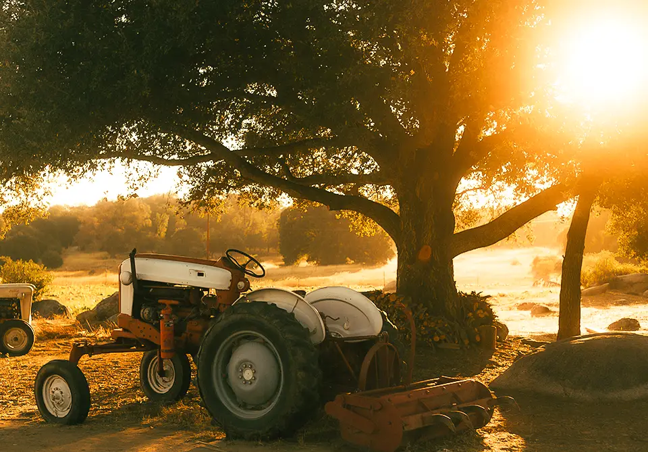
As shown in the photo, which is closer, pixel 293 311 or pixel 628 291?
pixel 293 311

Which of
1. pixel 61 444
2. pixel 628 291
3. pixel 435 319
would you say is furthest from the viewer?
pixel 628 291

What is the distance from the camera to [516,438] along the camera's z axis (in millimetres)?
6969

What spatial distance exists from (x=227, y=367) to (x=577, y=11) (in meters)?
7.68

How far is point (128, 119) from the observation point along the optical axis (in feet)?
40.0

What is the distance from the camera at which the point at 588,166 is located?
12.2 m

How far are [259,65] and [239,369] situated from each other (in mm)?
7449

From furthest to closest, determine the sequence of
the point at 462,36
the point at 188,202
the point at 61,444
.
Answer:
the point at 188,202
the point at 462,36
the point at 61,444

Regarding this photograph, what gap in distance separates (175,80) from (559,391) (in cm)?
788

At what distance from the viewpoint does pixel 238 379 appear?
266 inches

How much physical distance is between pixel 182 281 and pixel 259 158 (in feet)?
27.4

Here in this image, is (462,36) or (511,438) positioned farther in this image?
(462,36)

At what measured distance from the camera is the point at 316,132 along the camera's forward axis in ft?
49.7

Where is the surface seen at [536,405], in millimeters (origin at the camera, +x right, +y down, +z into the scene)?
(2673, 2254, 8562)

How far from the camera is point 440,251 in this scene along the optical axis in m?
14.2

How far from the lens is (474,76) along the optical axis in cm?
1103

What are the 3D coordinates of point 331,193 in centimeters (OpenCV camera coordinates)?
(17, -71, 1487)

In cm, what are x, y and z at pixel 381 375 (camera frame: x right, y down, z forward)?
(59, 155, 707)

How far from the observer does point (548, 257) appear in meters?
72.0

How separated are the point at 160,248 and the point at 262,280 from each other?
91.1 feet

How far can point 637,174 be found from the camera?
1269 centimetres

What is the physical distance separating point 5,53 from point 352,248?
61108 mm

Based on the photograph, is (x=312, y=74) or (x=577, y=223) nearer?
(x=312, y=74)
